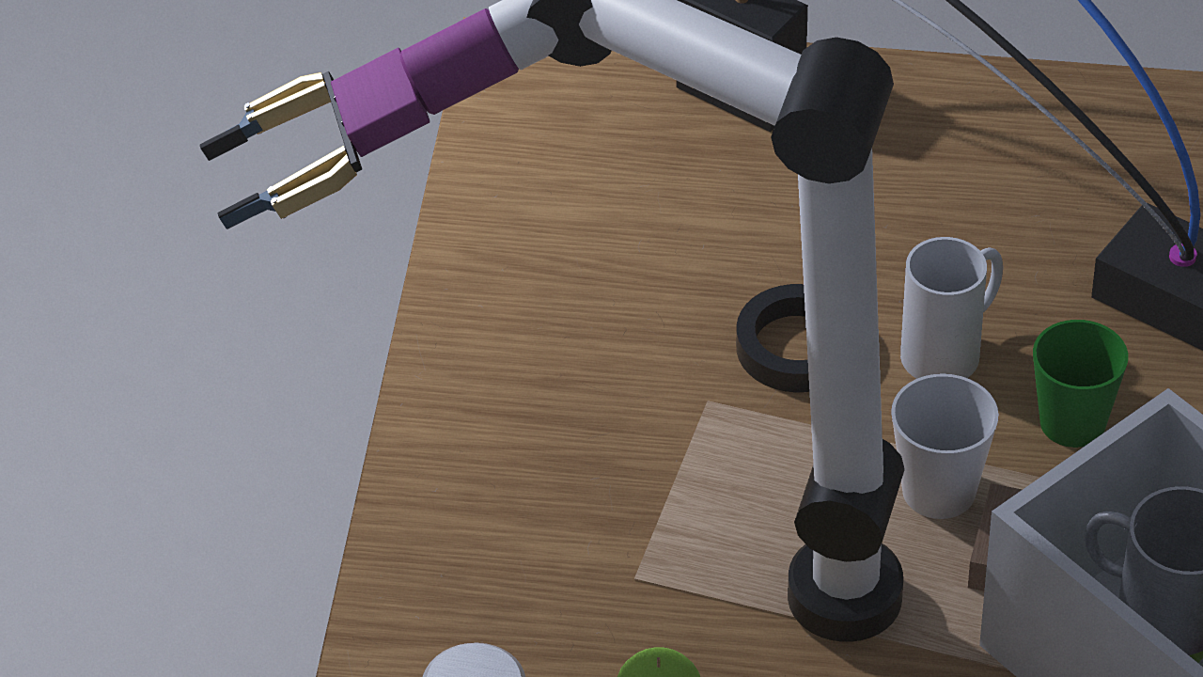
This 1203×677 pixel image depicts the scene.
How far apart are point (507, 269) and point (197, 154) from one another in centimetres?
144.9

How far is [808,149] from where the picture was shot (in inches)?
108.57

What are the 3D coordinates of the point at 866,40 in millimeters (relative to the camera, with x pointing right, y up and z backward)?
(343, 386, -4948)

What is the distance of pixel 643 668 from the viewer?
3.052 m

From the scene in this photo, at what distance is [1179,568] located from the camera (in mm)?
3077

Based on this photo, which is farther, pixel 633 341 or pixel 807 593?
pixel 633 341

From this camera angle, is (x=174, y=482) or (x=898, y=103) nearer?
(x=898, y=103)

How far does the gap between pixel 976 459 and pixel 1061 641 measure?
207 mm

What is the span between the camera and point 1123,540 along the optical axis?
3184 mm

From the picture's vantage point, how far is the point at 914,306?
3289 mm

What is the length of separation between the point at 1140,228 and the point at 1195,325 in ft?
0.347

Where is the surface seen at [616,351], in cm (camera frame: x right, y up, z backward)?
(1.3, -1.1, -337.7)

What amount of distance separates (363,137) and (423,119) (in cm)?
4.9

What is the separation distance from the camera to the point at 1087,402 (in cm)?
323.6

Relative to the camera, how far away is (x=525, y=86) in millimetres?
3613

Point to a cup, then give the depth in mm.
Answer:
(943,442), 3258 mm

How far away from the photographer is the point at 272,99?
3065 millimetres

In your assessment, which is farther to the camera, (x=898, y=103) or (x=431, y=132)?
(x=431, y=132)
